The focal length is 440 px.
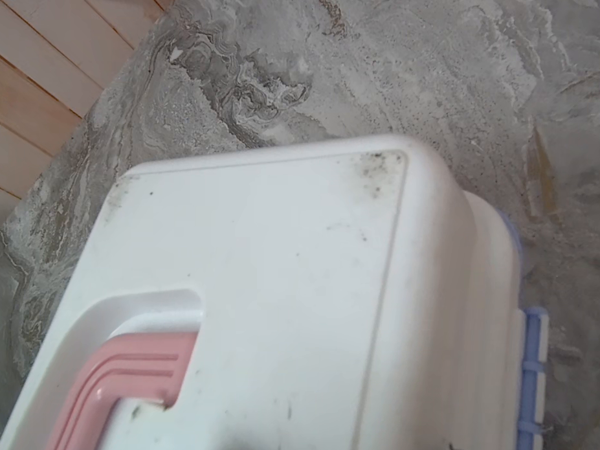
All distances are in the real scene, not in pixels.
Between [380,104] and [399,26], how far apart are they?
67 mm

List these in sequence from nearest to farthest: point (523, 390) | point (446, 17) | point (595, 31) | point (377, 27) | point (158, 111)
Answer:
1. point (523, 390)
2. point (595, 31)
3. point (446, 17)
4. point (377, 27)
5. point (158, 111)

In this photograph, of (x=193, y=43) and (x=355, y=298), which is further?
(x=193, y=43)

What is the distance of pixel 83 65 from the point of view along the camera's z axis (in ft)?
1.997

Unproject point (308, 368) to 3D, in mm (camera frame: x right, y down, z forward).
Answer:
(2, 29, 93)

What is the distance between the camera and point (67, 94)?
2.006 feet

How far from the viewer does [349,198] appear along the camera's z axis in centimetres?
10.6

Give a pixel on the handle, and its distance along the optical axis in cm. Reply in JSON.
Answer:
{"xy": [95, 412], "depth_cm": 13.0}

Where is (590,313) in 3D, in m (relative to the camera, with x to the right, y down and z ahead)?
(0.123, 0.035, 0.179)

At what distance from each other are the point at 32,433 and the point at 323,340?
10.9 centimetres

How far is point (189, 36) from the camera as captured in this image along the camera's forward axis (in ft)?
1.617

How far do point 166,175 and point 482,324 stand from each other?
0.111 m

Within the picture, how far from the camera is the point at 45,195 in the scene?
1.695ft

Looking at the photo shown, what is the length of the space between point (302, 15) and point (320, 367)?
0.365 meters

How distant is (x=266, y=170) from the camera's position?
0.413 ft

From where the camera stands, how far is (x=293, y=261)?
4.21 inches

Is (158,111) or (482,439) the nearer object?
(482,439)

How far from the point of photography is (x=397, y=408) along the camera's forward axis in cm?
8.1
